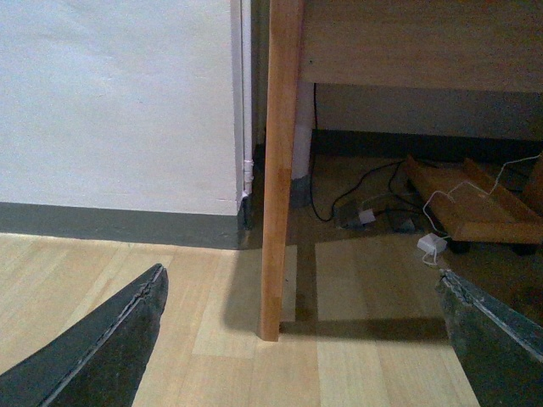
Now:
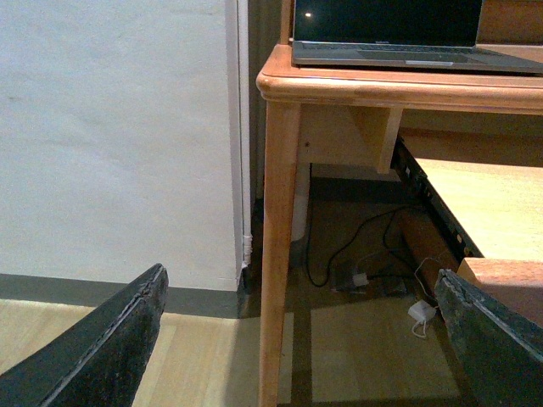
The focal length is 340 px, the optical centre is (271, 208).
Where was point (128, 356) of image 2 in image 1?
on the gripper
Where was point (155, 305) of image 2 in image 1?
on the gripper
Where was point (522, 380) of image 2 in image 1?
on the gripper
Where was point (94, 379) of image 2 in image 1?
on the gripper
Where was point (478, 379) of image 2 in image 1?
on the gripper
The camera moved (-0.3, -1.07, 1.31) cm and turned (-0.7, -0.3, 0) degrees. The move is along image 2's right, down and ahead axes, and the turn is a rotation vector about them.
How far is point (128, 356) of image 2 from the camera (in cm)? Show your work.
Same point in image 1: it moves with the camera, so can't triangulate
Depth ≈ 7.9 cm
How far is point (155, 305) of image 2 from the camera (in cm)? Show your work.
Same point in image 1: it moves with the camera, so can't triangulate
Depth ≈ 9.1 cm
